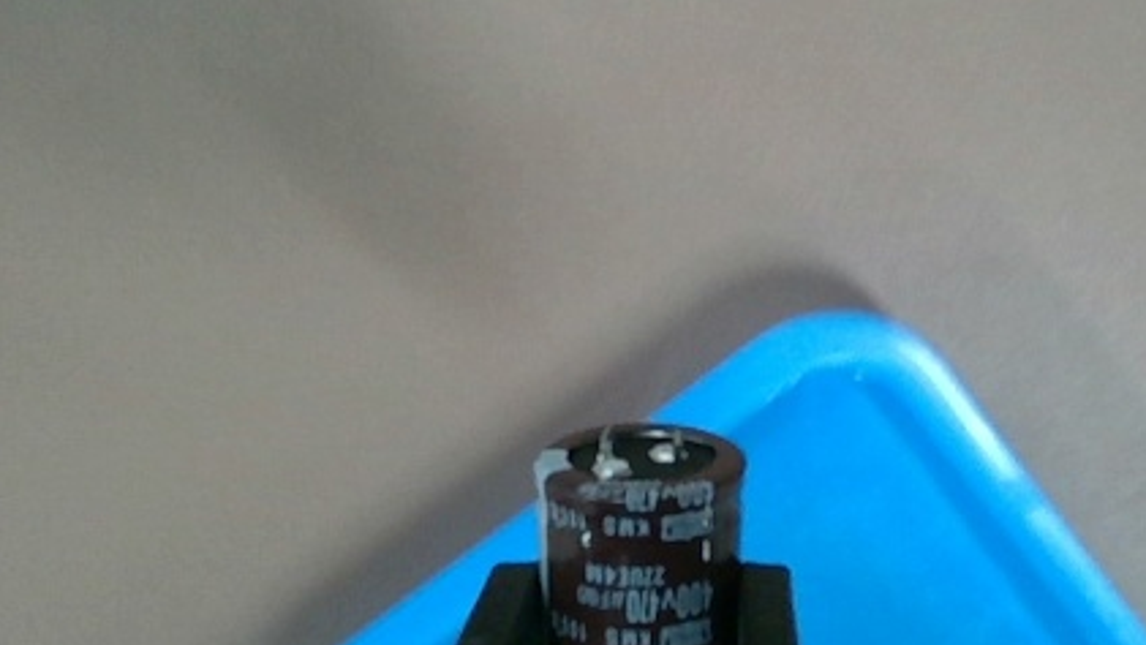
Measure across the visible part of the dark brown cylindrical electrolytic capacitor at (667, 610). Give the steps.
True span ≈ 2.7 cm
Edges: (548, 610), (736, 610)
Apparent span = 736 - 548 = 188 px
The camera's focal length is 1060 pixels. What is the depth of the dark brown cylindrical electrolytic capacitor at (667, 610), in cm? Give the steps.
Distance = focal length · true span / apparent span = 1060 · 2.7 / 188 = 15.2 cm
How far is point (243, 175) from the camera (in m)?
0.300
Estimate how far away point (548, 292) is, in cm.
30.7
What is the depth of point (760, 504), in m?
0.315
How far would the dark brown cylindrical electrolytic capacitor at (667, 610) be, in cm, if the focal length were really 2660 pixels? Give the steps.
Distance = focal length · true span / apparent span = 2660 · 2.7 / 188 = 38.2 cm
